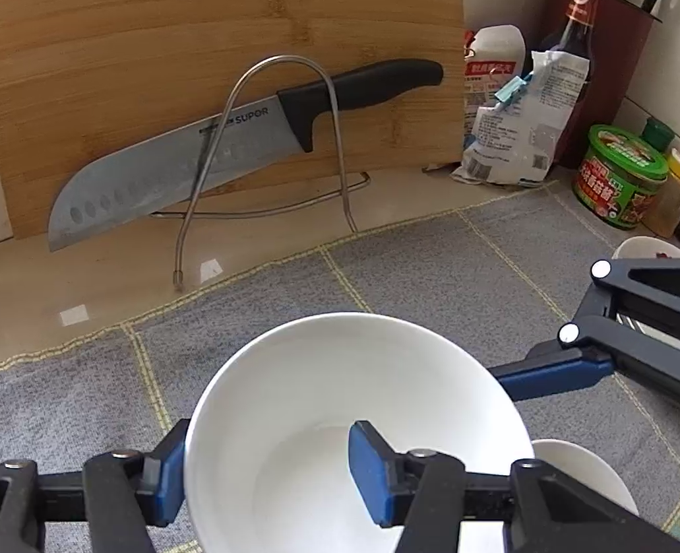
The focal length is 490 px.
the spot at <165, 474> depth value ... 0.102 metres.
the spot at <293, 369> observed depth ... 0.163 metres.
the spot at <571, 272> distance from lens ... 0.421 metres.
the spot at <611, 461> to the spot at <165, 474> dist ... 0.307 metres.
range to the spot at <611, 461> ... 0.287 metres.
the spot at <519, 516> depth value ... 0.076 metres.
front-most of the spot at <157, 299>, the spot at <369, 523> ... The spot at <369, 523>.
